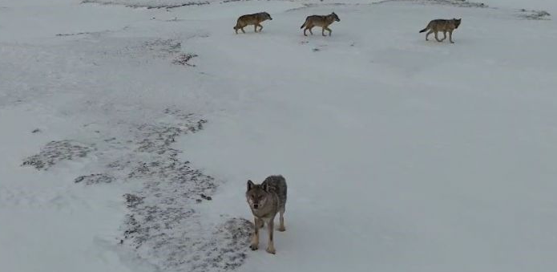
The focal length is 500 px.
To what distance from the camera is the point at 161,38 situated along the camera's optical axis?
23.5 metres

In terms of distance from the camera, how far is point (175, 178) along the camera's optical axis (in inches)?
394

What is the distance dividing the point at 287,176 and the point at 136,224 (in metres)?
3.35

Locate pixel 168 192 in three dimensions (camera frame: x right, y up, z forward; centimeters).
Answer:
(-207, -108, 940)

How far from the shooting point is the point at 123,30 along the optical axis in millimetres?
25517

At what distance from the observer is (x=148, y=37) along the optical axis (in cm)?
2372

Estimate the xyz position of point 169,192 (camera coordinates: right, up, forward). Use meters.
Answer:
(-2.06, -1.08, 9.40)

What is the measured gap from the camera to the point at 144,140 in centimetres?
1186

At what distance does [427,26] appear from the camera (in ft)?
68.1

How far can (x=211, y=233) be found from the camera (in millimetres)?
8106

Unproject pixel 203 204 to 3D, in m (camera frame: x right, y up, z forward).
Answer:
(-1.35, -1.23, 9.04)

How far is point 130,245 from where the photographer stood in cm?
768

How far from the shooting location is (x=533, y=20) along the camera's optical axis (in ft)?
79.8

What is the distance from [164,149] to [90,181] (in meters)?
2.11

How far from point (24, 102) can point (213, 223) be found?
8845 millimetres
